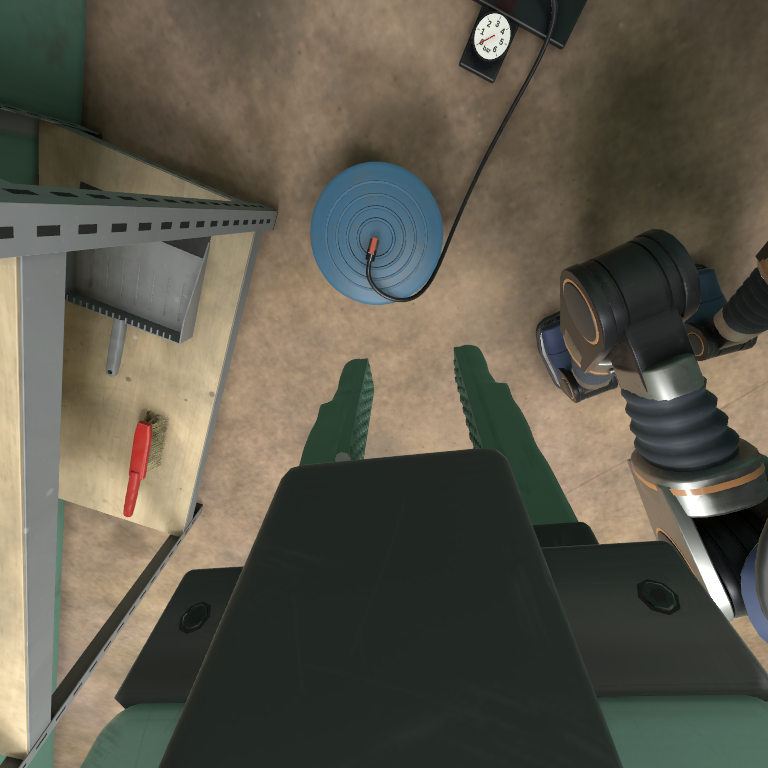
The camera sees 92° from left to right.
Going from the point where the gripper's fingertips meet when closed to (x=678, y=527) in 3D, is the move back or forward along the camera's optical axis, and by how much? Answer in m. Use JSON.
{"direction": "forward", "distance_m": 0.266}

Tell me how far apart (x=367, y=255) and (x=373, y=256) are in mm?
10

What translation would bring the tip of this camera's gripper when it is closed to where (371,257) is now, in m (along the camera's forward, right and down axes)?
(0.449, -0.034, -0.204)

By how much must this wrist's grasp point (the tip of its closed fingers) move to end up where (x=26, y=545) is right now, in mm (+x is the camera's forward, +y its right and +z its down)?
(231, -397, 180)

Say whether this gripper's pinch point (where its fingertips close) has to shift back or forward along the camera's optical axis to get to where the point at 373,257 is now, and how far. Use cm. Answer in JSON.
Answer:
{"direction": "forward", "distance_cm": 45.1}

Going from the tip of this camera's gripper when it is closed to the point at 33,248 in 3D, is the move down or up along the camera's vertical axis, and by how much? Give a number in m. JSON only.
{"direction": "up", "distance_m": 0.093}

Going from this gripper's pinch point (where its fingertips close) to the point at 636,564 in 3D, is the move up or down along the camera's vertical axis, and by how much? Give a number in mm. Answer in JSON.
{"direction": "down", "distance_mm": 33}

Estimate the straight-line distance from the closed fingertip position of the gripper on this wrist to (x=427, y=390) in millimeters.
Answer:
756

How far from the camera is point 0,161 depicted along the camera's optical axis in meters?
0.609

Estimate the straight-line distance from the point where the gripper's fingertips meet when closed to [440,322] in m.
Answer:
0.700

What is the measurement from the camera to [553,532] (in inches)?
2.79

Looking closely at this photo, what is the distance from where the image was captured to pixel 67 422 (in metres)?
0.893

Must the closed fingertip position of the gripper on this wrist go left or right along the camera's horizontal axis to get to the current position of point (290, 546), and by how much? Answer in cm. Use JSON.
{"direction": "left", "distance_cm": 2.3}

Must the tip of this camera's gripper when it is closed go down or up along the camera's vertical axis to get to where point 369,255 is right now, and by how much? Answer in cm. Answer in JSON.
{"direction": "up", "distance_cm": 20.7}

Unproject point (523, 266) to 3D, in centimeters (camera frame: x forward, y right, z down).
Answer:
(78.7, 29.6, -24.9)

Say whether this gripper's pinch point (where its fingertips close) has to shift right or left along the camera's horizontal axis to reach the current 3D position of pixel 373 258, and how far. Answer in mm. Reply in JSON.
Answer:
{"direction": "left", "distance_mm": 30}

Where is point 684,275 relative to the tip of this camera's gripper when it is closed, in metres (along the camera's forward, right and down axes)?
(0.219, 0.301, -0.106)

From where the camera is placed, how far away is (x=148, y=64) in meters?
0.677
